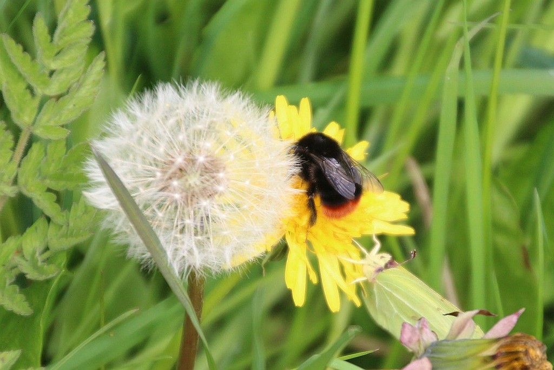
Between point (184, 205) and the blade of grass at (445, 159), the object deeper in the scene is the blade of grass at (445, 159).
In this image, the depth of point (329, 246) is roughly 17.4 cm.
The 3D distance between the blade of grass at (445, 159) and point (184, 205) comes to 6.8 cm.
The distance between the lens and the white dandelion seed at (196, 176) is 15.3 cm.
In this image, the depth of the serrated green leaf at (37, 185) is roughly 15.2 cm.
